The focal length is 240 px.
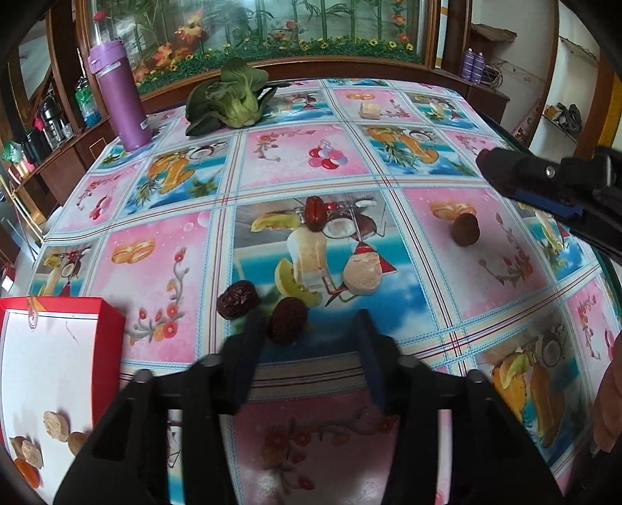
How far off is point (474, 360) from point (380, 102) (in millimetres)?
405

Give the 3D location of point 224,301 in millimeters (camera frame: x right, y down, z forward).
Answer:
(-47, 25, 126)

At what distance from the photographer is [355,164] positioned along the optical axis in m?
0.223

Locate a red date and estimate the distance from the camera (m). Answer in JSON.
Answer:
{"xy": [315, 214], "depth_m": 0.164}

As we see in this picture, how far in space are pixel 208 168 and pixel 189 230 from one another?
3.68 inches

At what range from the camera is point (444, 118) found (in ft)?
1.066

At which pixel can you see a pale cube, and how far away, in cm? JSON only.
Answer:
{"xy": [369, 110], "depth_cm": 28.5}

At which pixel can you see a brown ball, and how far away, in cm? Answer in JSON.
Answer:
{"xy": [465, 230], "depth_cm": 15.0}

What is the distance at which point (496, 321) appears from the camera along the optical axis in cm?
12.3

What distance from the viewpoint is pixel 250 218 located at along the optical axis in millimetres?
183

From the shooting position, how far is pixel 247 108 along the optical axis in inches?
10.37

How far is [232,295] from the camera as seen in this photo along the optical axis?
0.417ft

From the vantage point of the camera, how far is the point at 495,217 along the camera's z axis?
180mm

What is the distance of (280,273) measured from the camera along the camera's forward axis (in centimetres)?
15.4

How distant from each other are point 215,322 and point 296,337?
0.165 feet

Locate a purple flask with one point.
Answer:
[119, 103]

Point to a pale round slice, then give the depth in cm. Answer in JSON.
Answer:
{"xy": [362, 272], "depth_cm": 13.7}

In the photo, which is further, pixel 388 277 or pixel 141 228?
pixel 141 228

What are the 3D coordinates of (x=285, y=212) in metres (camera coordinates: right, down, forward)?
(-0.018, -0.034, 0.185)

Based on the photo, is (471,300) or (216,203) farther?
(216,203)

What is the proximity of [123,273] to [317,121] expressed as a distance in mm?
294

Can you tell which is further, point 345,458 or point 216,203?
point 216,203

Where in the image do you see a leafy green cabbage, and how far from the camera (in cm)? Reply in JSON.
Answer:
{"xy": [229, 99], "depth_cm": 24.7}
